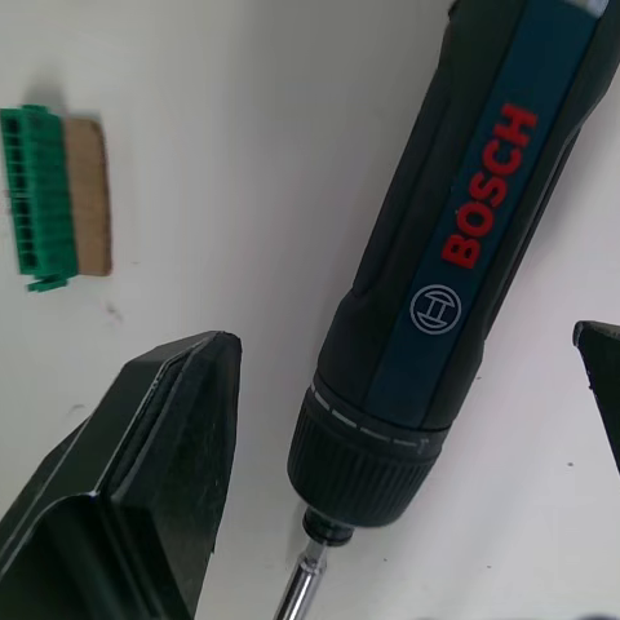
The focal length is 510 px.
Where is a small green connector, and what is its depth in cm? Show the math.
Pixel: (30, 129)
Edges: (29, 106), (51, 288)
Apparent span = sqrt((51 - 29)^2 + (288 - 106)^2) = 183 px
Actual span ≈ 4.7 cm
Depth = focal length * actual span / apparent span = 510 * 4.7 / 183 = 13.1 cm
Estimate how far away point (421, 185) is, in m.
0.103
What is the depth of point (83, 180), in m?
0.136
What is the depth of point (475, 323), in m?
0.108
